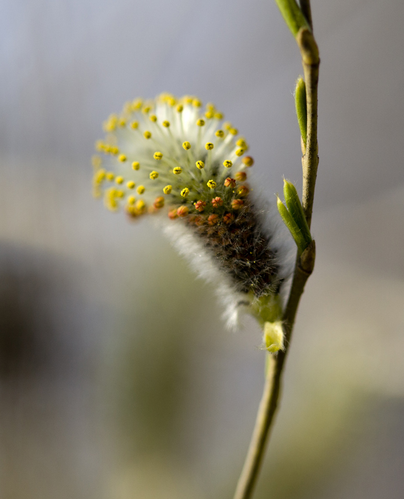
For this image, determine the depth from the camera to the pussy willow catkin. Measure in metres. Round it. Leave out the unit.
0.07
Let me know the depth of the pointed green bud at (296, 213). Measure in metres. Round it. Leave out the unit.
0.05
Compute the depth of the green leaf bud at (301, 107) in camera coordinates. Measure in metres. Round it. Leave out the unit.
0.05
